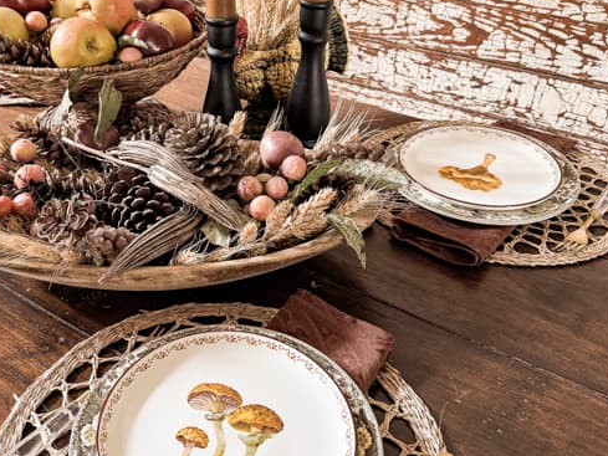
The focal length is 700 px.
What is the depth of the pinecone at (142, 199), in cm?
74.1
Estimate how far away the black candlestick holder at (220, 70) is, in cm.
91.9
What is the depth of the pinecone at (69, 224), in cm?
71.4
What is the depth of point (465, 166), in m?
1.002
